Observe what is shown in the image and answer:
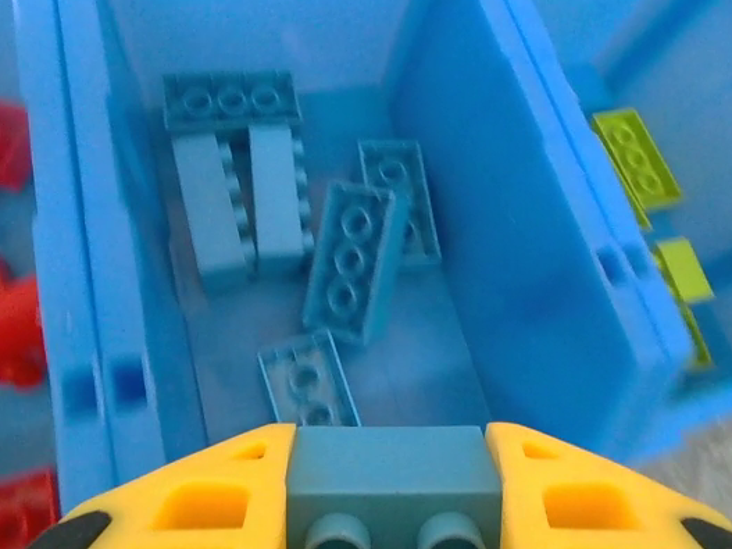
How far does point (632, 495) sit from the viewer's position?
0.220 feet

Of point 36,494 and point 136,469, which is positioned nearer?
point 136,469

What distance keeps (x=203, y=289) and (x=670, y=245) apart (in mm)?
232

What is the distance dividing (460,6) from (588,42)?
0.509 feet

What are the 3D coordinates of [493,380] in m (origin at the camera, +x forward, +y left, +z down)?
(0.249, -0.058, 0.048)

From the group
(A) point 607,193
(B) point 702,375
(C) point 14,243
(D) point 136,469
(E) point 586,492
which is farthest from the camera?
(B) point 702,375

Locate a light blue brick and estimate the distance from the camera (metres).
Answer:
[392, 471], 0.072 metres

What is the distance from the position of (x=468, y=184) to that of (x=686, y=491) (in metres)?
0.19

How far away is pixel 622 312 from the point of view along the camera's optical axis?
165mm

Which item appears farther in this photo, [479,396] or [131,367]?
[479,396]

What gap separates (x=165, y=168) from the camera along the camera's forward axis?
26.5cm

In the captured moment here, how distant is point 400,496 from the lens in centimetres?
6.9

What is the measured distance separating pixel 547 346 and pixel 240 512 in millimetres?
157

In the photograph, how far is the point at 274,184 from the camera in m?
0.24

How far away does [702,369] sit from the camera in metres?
0.28

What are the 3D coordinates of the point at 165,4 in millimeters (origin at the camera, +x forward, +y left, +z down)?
(221, 82, -110)

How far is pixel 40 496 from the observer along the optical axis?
0.642ft

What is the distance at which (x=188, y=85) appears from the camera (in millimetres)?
259
